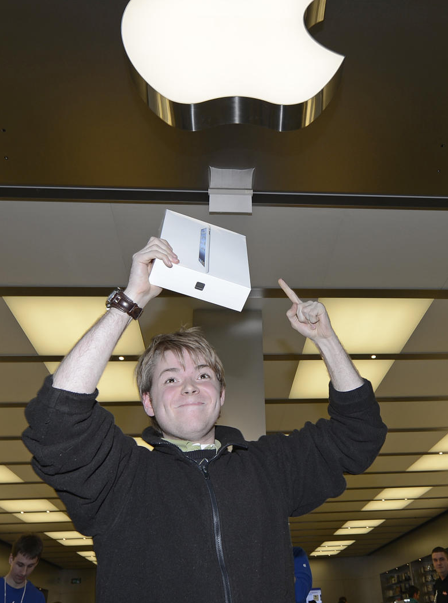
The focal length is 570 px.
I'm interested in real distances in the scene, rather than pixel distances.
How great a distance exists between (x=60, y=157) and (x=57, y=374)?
68.6 inches

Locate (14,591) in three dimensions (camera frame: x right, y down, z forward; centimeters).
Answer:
(-103, 142, 276)

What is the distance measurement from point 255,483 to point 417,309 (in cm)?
335

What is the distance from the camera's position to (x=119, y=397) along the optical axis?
18.4 ft

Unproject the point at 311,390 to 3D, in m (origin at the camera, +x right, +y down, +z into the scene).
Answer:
(0.85, 0.87, 5.63)

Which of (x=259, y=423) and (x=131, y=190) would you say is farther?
(x=259, y=423)

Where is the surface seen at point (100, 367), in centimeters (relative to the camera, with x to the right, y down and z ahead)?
(-23, 12, 108)

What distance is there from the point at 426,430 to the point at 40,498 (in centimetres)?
610

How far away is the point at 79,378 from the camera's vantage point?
3.42 feet

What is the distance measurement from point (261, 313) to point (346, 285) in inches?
24.6

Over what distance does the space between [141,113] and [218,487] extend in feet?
5.48

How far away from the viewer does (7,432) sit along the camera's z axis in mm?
6318

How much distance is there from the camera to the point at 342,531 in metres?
13.0

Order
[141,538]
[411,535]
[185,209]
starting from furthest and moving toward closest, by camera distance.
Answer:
[411,535], [185,209], [141,538]

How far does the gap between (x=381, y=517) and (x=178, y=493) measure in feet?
39.1

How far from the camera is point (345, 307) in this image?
4225 mm

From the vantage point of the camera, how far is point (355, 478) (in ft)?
28.5

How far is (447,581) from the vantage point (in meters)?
5.08

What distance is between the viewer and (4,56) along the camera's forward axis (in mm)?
2049

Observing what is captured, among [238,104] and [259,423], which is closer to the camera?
[238,104]

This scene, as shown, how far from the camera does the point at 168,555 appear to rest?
41.7 inches

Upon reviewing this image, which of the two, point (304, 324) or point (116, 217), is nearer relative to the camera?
point (304, 324)

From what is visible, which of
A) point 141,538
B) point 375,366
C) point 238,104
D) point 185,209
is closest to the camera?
point 141,538
